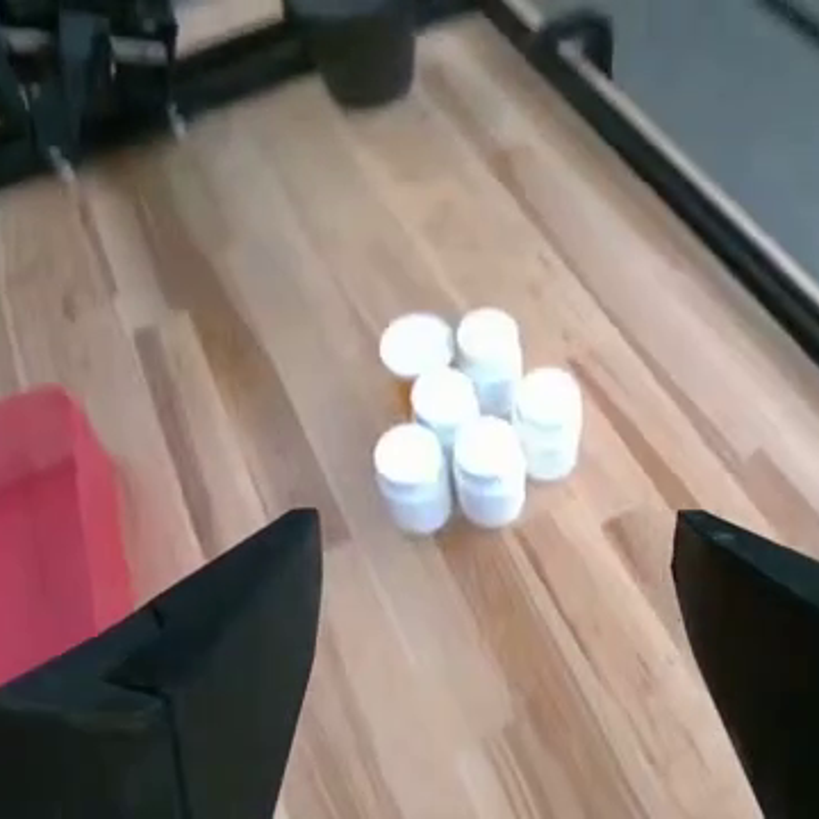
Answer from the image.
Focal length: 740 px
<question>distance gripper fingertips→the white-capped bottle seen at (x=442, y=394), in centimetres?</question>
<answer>31</answer>
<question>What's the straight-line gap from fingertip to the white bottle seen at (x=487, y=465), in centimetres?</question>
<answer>28</answer>
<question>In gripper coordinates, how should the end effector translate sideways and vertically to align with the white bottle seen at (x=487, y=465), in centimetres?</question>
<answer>2 to the right and 11 down</answer>
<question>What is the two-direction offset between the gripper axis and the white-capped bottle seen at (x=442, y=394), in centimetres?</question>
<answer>1 to the left and 8 down</answer>
